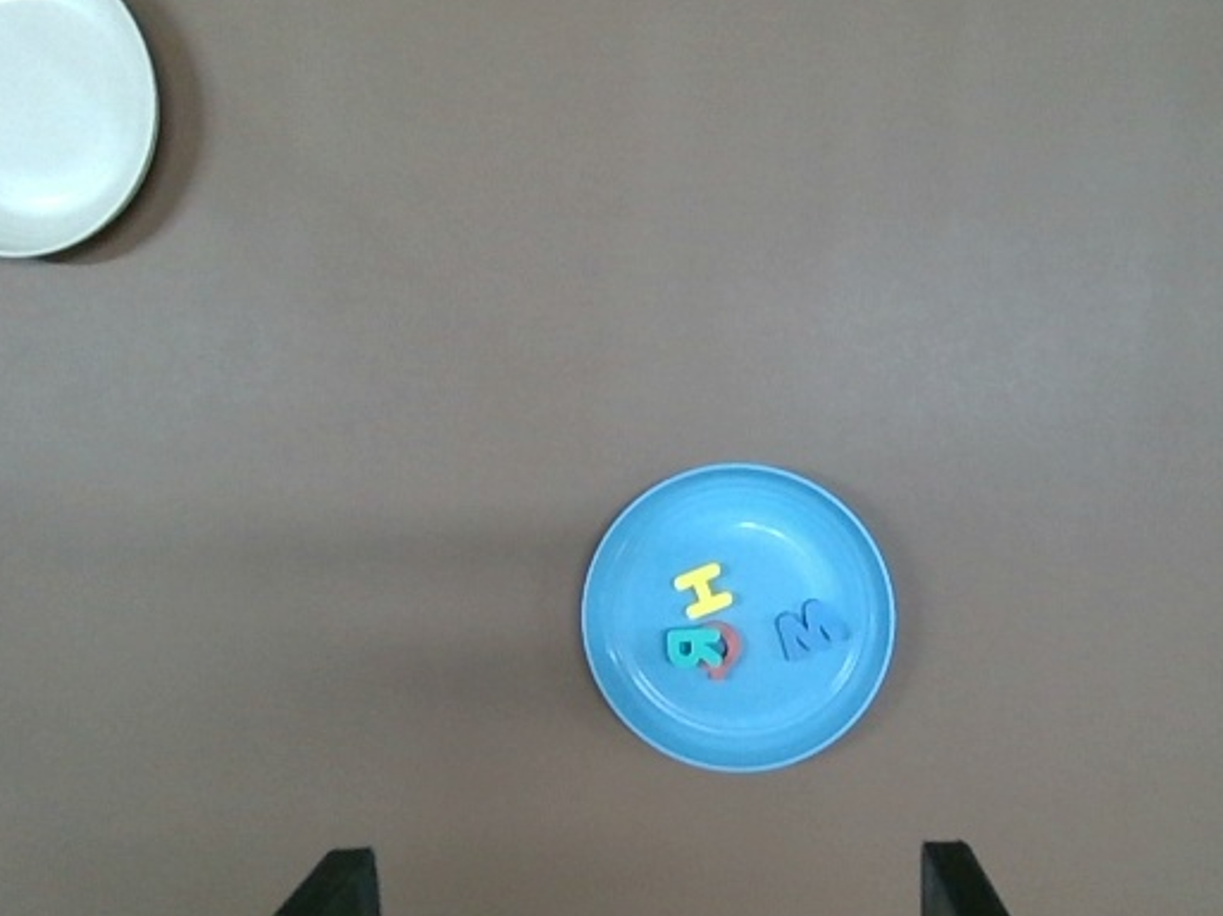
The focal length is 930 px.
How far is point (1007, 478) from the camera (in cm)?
58.3
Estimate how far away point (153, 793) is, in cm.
65.1
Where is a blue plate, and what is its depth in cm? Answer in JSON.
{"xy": [737, 602], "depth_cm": 59.8}
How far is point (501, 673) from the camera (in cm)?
62.1
